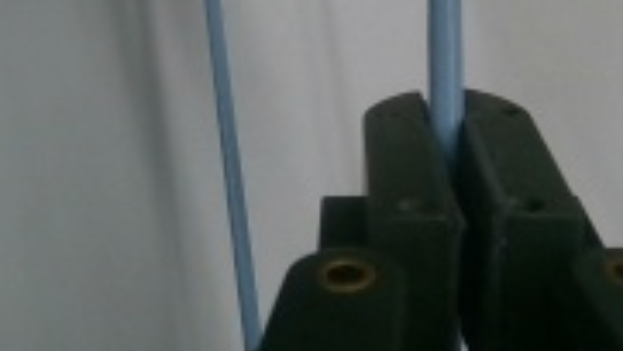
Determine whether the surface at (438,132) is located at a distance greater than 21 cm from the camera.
Nope.

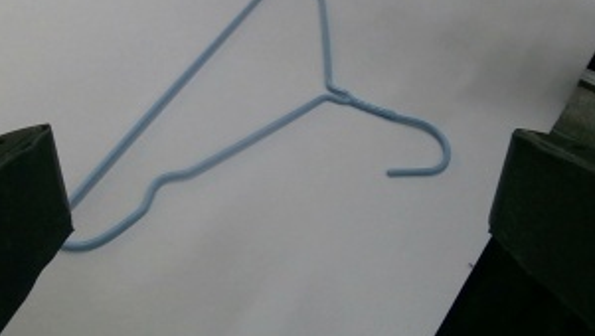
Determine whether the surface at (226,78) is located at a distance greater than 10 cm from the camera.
Yep.

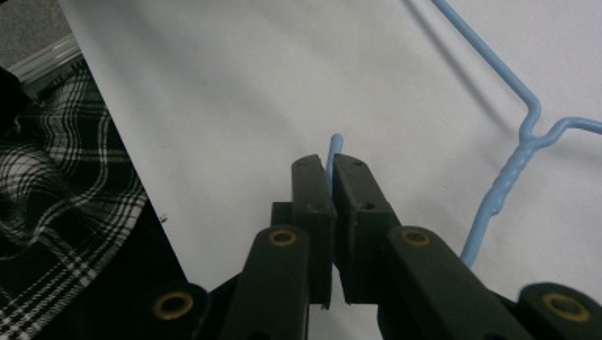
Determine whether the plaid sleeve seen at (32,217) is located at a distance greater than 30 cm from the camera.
Nope.

